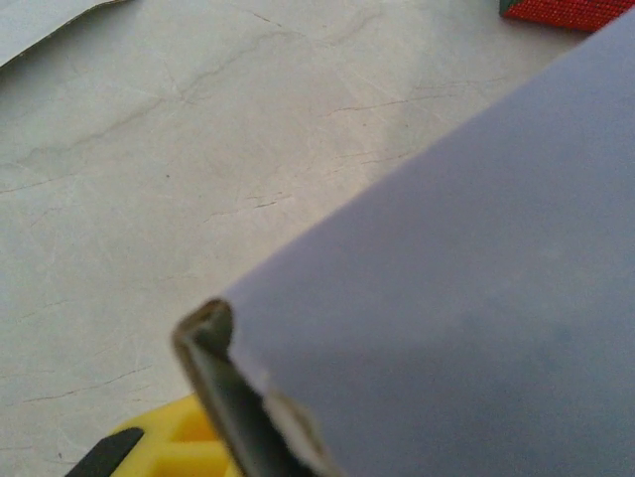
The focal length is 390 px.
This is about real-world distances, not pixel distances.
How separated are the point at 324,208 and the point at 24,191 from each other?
0.13m

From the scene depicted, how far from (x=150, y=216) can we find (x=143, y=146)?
0.119 ft

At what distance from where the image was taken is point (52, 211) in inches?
6.47

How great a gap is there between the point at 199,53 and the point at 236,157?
6.7 centimetres

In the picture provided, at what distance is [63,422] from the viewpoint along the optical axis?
135 mm

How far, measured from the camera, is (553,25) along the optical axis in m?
0.22

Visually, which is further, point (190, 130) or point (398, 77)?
point (398, 77)

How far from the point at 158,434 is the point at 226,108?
16.0cm

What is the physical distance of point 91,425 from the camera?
0.444ft

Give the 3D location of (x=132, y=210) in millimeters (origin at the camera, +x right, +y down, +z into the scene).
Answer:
(-77, -13, 167)

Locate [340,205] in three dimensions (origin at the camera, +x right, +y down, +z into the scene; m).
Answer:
(0.013, -0.015, 0.173)

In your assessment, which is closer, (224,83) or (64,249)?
(64,249)

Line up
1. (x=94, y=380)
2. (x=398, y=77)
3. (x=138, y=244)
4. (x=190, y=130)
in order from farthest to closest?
(x=398, y=77) > (x=190, y=130) > (x=138, y=244) > (x=94, y=380)

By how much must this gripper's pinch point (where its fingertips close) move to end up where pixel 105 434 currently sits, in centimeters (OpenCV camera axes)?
(-7.3, 3.3, 4.2)

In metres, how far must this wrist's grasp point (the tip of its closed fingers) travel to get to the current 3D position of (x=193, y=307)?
0.08

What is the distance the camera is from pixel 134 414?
138 mm

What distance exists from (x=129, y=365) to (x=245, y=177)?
0.294ft

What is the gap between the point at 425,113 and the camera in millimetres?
195

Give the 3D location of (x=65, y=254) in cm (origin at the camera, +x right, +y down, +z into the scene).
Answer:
(-10.0, 0.6, 15.8)

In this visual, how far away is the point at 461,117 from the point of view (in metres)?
0.20

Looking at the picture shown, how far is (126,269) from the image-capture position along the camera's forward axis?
6.18 inches

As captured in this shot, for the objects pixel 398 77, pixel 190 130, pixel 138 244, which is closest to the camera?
pixel 138 244

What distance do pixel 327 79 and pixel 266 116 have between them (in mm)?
40

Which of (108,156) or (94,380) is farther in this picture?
(108,156)

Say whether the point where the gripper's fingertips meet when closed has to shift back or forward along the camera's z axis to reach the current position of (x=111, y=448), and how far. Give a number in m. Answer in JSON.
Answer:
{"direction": "back", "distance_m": 0.028}

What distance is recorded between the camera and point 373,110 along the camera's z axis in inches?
7.64

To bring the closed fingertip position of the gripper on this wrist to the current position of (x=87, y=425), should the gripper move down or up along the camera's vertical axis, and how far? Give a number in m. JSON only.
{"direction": "down", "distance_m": 0.030}
